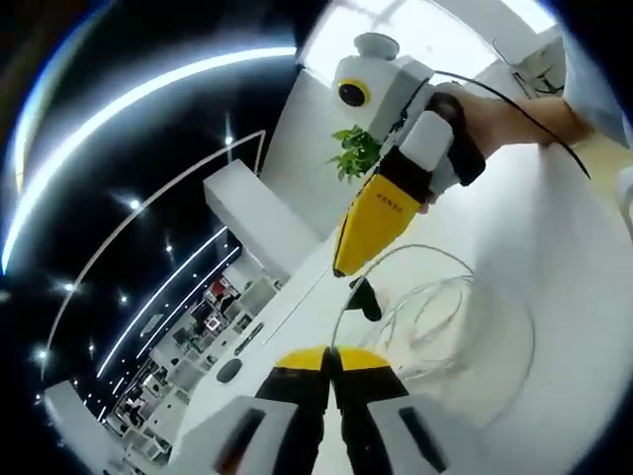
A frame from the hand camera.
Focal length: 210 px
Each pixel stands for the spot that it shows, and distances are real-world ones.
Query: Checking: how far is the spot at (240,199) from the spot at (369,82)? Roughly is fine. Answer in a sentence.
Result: In the real scene, the spot at (240,199) and the spot at (369,82) are separated by 263 centimeters, point to point.
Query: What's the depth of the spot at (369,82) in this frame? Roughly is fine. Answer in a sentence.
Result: The camera is separated from the spot at (369,82) by 11 centimeters.
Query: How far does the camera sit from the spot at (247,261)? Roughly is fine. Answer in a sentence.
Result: Seen from the camera, the spot at (247,261) lies at a depth of 437 centimeters.
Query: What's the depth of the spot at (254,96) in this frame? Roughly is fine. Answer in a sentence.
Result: The spot at (254,96) sits 187 centimeters from the camera.
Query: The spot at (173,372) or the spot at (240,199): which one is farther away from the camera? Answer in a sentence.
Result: Seen from the camera, of the spot at (173,372) and the spot at (240,199) the further one is the spot at (240,199).
